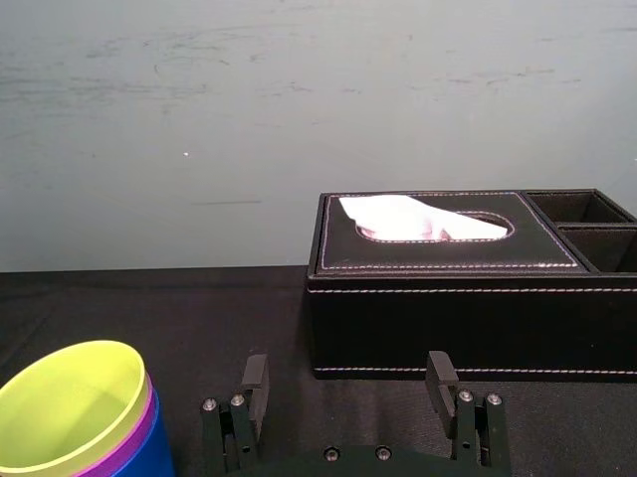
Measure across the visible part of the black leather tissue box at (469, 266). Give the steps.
Real span: about 15.0 cm
Edge pixels: (469, 192), (469, 379)
Span in pixels = 379 - 192 = 187 px
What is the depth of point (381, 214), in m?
0.28
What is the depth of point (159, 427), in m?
0.19
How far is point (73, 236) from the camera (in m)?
0.72
